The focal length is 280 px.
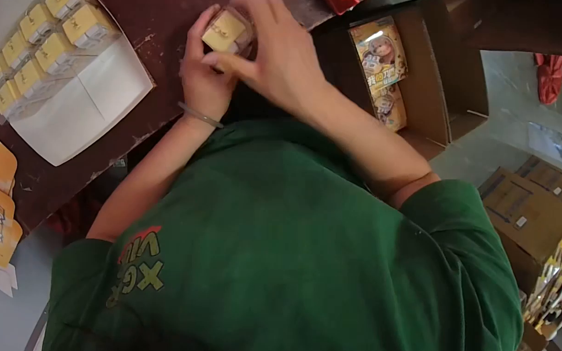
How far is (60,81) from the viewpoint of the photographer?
290 mm

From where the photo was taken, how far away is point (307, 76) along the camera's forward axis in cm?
27.5

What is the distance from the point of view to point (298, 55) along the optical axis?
0.266m

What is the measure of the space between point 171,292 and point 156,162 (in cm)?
20.4

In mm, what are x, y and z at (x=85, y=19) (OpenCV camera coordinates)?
(-223, -176, 231)

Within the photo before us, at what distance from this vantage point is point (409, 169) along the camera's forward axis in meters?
0.337

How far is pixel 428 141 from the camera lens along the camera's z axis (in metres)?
0.791

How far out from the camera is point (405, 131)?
2.882 ft

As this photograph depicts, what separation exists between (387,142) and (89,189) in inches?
41.90

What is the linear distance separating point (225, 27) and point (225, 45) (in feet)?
0.070

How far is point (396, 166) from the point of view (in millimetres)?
332

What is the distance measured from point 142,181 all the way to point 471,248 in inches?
14.66

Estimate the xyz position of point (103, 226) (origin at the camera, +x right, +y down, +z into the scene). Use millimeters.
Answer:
(-227, 73, 313)

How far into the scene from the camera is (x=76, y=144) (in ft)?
1.088

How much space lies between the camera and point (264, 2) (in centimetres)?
24.7

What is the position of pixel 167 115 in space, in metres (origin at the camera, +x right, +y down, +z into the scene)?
(-0.167, -0.087, 0.387)
